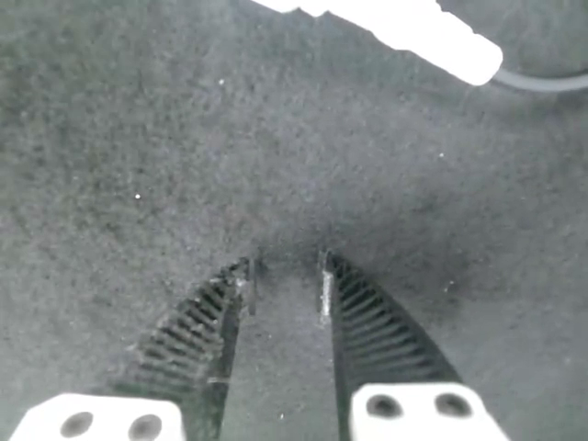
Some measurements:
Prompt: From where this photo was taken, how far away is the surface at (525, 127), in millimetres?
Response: 107 millimetres

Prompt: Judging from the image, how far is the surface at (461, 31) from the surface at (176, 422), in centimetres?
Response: 10.1 centimetres

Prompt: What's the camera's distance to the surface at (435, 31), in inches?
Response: 3.8 inches

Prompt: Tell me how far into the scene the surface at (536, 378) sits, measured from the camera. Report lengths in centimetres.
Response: 14.5 centimetres

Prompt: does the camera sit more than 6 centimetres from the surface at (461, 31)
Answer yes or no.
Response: yes

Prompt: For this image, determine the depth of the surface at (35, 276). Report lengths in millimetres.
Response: 130 millimetres

